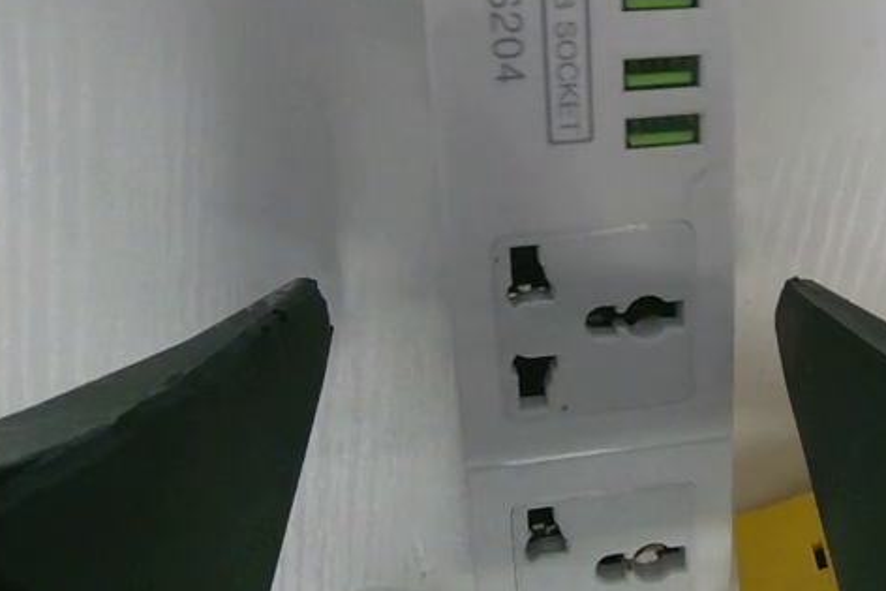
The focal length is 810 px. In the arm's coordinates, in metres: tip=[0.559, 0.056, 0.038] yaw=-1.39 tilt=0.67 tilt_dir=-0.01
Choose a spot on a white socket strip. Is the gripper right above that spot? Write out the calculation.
White socket strip: at (594, 261)
Where the gripper would land: (556, 291)
Offset right in the image: about 0.004 m
Offset up in the image: about 0.010 m
Image right, in the arm's axes = (cos(yaw), sin(yaw)) = (cos(-1.39), sin(-1.39)) = (0.180, -0.984)
Image up, in the arm's axes = (-sin(yaw), cos(yaw)) = (0.984, 0.180)
Move = offset right * image right + offset up * image up = 0.004 * (0.180, -0.984) + 0.010 * (0.984, 0.180) = (0.011, -0.002) m
New position = tip + move = (0.559, 0.056) + (0.011, -0.002) = (0.570, 0.054) m
Distance to move = sqrt(0.011^2 + (-0.002)^2) = 0.011 m
Lined up (within 0.02 m)? 0.011 < 0.02, so yes
